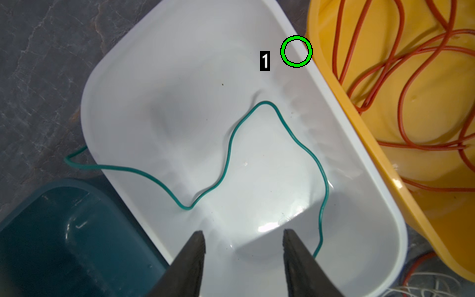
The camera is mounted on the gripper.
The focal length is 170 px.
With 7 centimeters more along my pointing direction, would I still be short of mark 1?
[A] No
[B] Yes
A

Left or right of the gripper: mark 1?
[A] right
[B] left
A

